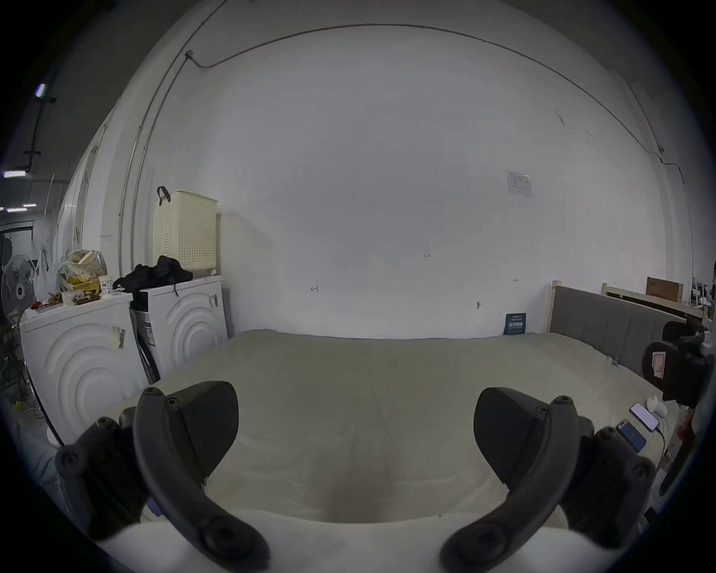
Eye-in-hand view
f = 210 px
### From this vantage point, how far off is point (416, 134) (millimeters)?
1031 mm.

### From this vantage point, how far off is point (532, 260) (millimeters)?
1057 mm.

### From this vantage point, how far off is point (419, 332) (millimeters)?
1180 mm.

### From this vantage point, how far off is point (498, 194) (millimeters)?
1030 mm.

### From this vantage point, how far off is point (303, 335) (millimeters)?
1176 mm.

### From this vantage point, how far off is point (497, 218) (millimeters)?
1052 mm.

